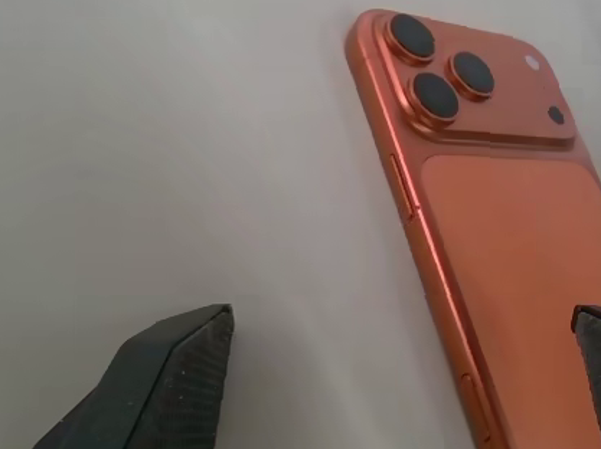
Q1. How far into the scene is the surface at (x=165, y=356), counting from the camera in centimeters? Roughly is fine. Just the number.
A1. 7

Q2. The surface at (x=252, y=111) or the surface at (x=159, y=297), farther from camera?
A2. surface at (x=252, y=111)

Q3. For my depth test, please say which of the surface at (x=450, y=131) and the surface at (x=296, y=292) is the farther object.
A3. surface at (x=450, y=131)

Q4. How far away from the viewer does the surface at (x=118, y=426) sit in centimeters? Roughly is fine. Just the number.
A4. 6

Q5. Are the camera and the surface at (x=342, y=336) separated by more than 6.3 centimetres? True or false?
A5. true

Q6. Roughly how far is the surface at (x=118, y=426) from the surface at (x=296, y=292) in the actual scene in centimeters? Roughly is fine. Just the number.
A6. 6

